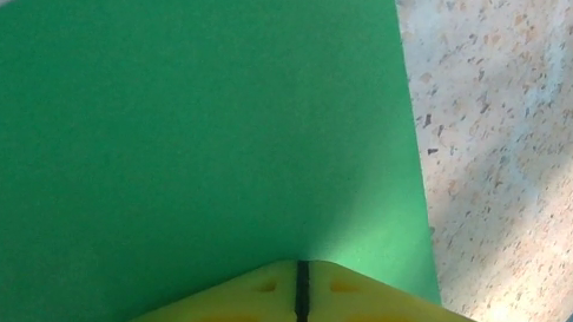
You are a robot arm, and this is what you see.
Based on the wrist camera, what up or down move of the end effector aligns it with the green sheet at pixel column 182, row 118? -> 1.7 inches up
What's the camera's distance to the green sheet? -> About 2.5 inches
The green sheet is on the left or the right of the end effector? -> Left
